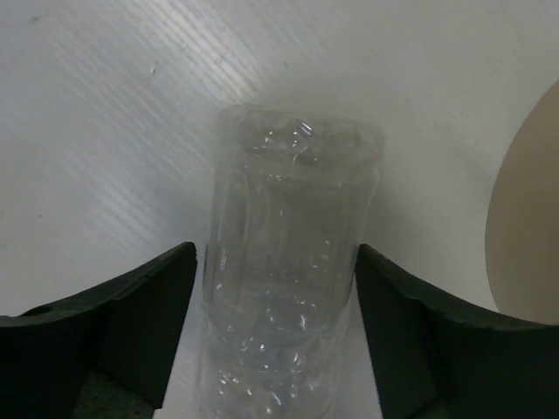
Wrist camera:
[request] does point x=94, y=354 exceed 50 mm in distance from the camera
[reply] Yep
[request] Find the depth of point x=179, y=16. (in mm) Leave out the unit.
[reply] 145
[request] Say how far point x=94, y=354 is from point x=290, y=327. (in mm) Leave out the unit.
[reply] 114
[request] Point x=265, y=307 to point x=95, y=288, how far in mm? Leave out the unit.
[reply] 91
